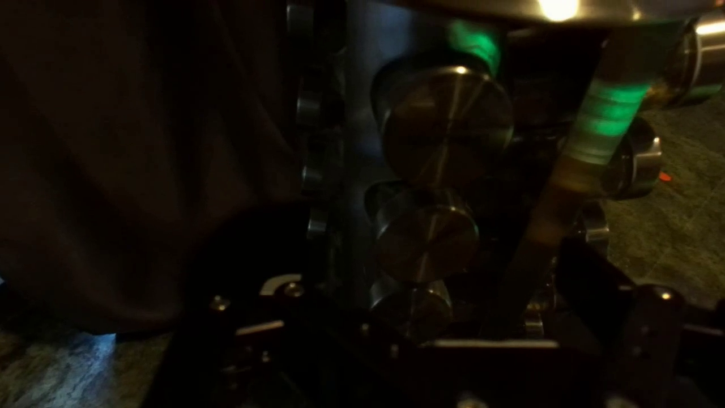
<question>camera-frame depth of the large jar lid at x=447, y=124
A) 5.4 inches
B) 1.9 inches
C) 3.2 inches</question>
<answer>A)</answer>
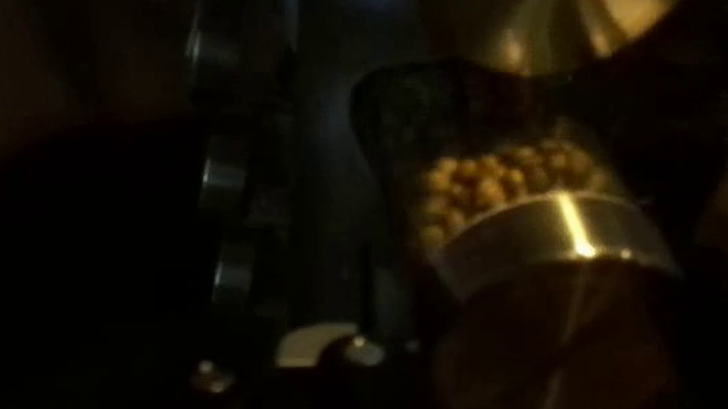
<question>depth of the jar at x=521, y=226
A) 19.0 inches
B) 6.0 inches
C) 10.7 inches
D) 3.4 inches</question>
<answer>B)</answer>
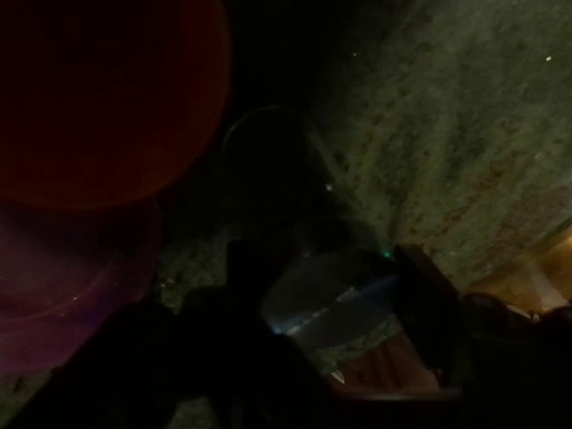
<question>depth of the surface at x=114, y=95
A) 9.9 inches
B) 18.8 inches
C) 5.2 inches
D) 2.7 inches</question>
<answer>C)</answer>
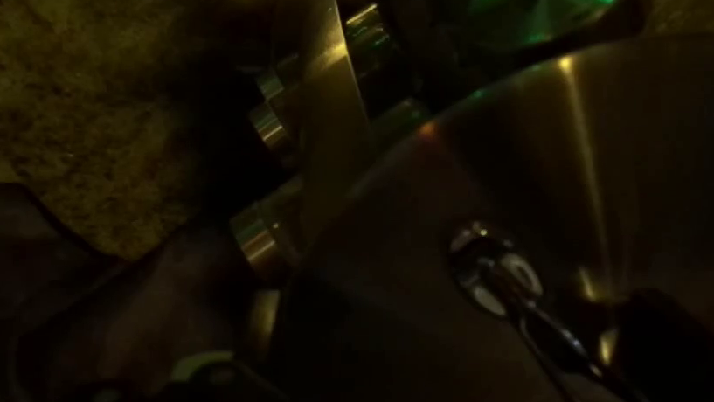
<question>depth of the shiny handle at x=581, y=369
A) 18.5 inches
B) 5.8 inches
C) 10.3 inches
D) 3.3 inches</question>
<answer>B)</answer>
